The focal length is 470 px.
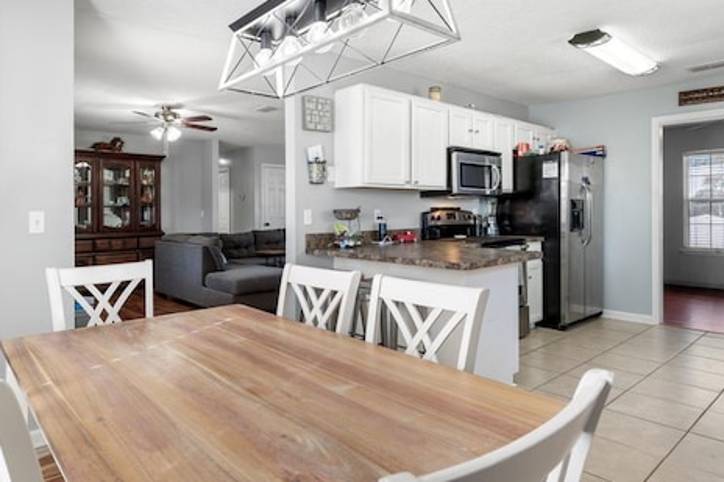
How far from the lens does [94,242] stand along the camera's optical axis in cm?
634

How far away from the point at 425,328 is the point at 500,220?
3983 mm

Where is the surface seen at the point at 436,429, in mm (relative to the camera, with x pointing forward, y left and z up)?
(980, -145, -377)

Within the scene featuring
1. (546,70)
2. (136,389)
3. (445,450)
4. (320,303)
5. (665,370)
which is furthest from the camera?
(546,70)

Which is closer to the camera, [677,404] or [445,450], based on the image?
[445,450]

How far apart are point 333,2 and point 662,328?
501 cm

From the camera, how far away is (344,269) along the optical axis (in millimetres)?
3461

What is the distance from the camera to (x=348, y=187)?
12.3 ft

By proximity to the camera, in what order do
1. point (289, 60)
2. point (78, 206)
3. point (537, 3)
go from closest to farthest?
point (289, 60), point (537, 3), point (78, 206)

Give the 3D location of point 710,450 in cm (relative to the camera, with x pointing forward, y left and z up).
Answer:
(251, -170, -102)

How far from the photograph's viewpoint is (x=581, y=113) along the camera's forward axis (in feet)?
18.1

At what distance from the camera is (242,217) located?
30.5 feet

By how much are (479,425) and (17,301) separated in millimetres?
2331

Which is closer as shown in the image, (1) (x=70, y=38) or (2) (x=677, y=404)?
(1) (x=70, y=38)

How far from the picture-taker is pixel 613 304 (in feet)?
17.8

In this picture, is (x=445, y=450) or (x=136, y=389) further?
(x=136, y=389)

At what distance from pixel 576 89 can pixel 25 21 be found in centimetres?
492

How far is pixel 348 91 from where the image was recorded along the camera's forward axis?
3577mm

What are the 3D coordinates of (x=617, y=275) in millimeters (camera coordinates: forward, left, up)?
(5378, -2759, -361)

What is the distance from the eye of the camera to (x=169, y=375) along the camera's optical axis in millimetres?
1249

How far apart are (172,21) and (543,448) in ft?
10.8

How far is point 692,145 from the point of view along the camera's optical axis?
7.26 m

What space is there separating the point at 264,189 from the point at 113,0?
254 inches
